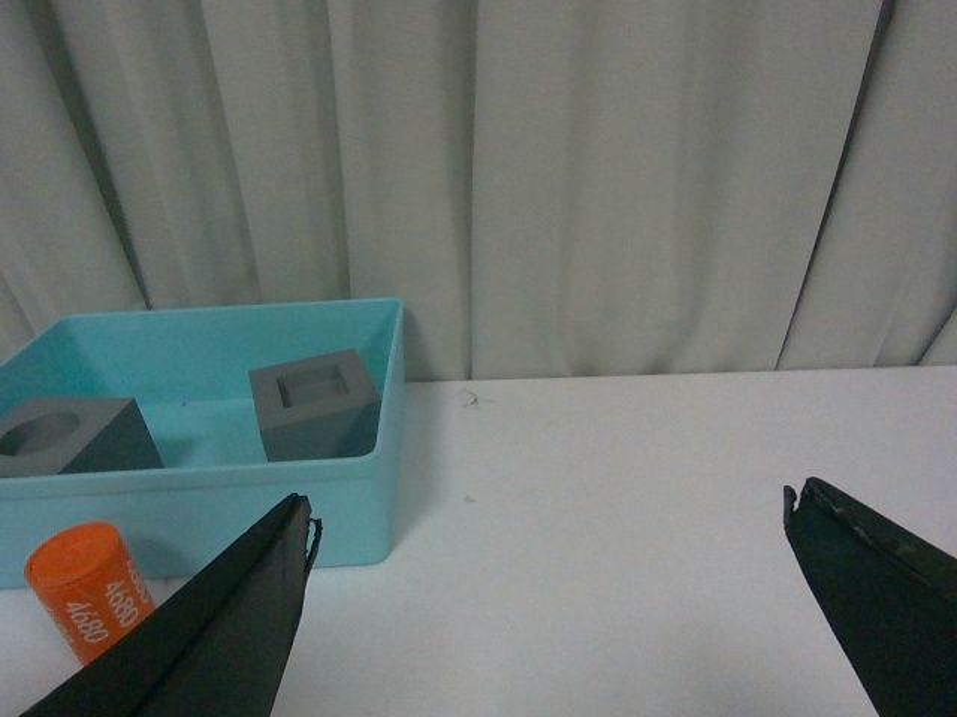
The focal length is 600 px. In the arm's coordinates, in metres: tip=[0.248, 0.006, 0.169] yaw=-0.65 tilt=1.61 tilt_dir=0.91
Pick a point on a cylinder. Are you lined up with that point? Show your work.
Cylinder: pixel (90, 590)
Going straight down, the gripper lands: below the image
Gap right in the image ≈ -0.225 m
Gap up in the image ≈ 0.148 m
Image right, in the arm's axes = (cos(yaw), sin(yaw)) = (cos(-0.65), sin(-0.65)) = (0.796, -0.605)
Image up, in the arm's axes = (-sin(yaw), cos(yaw)) = (0.605, 0.796)
Move = gap right × image right + gap up × image up = -0.225 × (0.796, -0.605) + 0.148 × (0.605, 0.796) = (-0.090, 0.254) m
Target = tip + move = (0.248, 0.006) + (-0.090, 0.254) = (0.158, 0.260) m
Distance to move = √((-0.090)² + 0.254²) = 0.269 m
Lined up (within 0.02 m)? 0.269 ≥ 0.02, so no
